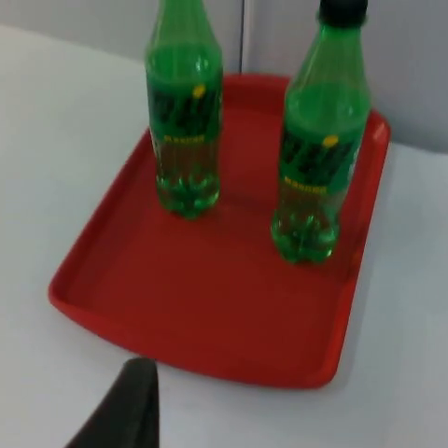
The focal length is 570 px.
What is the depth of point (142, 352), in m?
0.463
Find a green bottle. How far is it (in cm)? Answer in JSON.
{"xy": [327, 102], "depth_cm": 40.0}
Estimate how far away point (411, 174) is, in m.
0.603
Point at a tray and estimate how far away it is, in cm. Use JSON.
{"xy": [200, 296], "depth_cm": 50.8}
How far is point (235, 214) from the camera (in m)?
0.571
